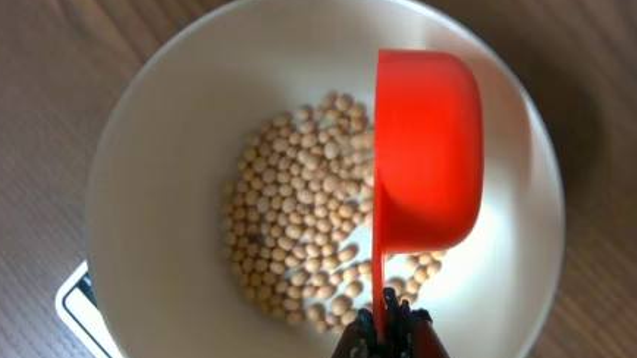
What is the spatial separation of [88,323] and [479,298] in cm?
20.5

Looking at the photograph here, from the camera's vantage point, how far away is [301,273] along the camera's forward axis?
0.224m

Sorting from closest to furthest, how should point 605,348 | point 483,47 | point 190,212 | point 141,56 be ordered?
point 483,47, point 190,212, point 605,348, point 141,56

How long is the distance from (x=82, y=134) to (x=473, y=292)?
0.236m

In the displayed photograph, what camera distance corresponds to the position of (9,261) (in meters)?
0.295

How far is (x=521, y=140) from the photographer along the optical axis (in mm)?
164

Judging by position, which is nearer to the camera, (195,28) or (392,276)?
(195,28)

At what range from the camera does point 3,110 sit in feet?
0.989

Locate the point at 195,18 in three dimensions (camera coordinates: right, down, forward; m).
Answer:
(-0.070, -0.094, 0.288)

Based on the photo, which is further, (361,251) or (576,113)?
(576,113)

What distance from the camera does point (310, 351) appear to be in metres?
0.216

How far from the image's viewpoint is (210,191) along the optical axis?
0.231 meters

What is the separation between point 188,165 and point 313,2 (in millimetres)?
90

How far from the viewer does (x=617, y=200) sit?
0.807ft

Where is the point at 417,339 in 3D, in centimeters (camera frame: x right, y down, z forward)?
(1.6, 2.6, 7.6)

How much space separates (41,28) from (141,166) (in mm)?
166

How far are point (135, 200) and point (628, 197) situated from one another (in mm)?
248

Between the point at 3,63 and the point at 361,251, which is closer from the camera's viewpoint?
the point at 361,251

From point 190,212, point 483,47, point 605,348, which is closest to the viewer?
point 483,47

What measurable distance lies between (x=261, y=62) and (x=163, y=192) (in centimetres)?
6.8

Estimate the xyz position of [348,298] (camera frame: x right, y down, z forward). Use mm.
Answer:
(15, 56, 222)

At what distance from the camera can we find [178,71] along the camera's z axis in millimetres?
186

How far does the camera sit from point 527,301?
0.524ft
